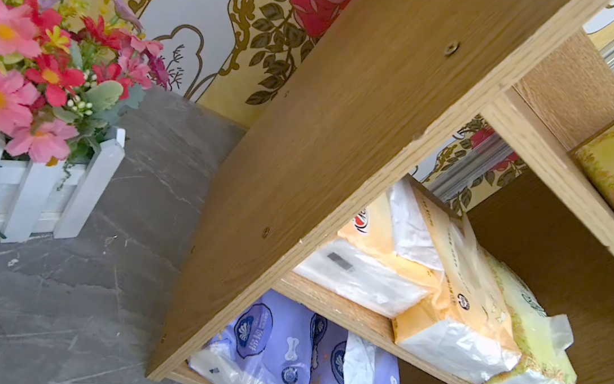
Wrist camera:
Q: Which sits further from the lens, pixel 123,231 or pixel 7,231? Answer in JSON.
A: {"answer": "pixel 123,231"}
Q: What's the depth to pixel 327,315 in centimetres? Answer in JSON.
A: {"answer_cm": 25.1}
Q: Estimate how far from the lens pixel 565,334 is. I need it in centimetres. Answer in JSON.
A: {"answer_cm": 31.5}
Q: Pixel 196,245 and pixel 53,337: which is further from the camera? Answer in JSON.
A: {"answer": "pixel 196,245"}
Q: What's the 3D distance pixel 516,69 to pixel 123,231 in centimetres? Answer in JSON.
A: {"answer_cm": 35.9}
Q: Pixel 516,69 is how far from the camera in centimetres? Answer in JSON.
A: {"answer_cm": 14.8}
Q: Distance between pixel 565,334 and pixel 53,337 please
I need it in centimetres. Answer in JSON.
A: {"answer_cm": 40.9}
